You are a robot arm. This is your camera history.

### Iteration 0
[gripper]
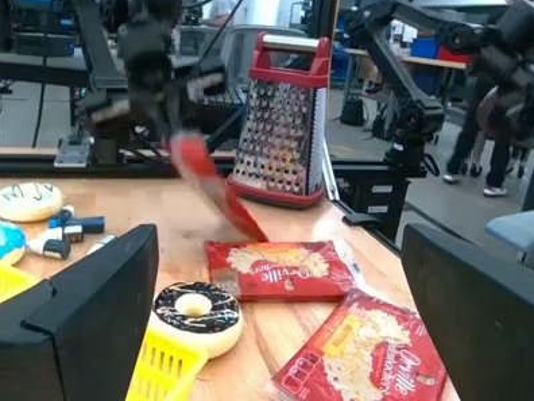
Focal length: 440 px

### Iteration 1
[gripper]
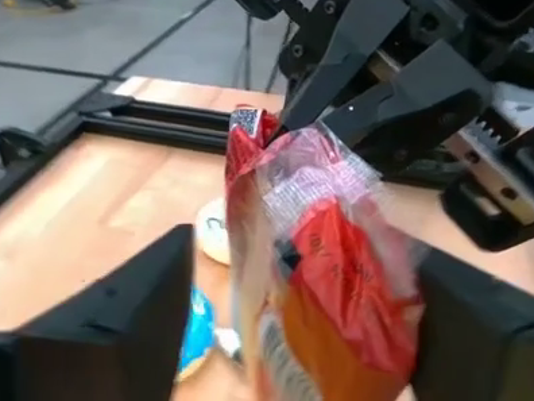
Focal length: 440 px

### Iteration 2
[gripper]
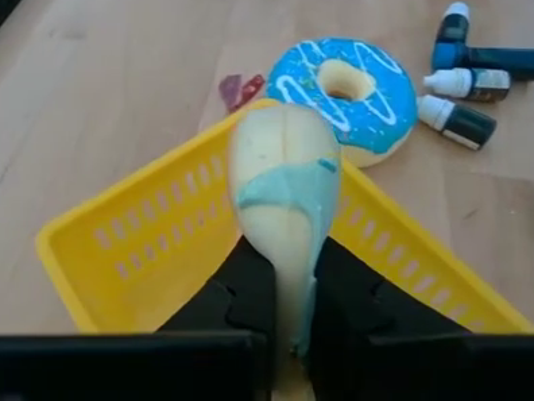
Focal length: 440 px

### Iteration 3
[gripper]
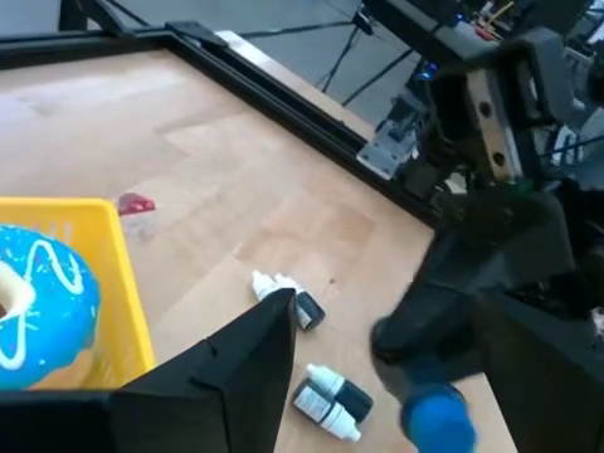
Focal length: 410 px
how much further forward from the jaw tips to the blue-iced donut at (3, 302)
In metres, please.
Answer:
0.047
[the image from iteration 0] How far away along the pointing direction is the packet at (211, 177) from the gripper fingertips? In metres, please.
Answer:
0.360
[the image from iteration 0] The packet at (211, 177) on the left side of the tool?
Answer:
Yes.
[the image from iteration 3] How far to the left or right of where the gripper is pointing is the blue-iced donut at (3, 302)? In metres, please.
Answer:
left: 0.149
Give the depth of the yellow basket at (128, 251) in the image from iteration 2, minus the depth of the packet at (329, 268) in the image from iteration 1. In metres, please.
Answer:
0.096
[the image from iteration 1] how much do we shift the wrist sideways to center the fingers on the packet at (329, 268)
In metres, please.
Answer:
right: 0.008
